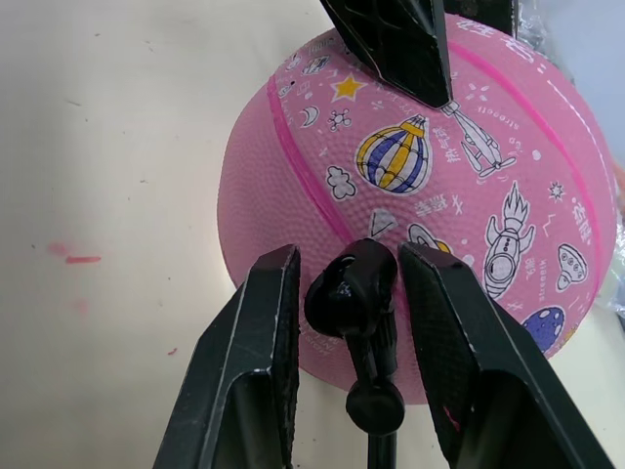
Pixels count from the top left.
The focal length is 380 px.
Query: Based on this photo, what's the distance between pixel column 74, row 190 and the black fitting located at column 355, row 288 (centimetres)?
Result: 17.8 cm
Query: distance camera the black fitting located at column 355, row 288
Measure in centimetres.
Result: 8.4 cm
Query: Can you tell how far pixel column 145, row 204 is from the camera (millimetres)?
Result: 211 mm
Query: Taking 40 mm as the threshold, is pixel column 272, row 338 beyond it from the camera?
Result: yes
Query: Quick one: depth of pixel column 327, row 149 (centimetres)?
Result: 11.6 cm
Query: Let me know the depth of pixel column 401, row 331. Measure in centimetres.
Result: 10.4 cm
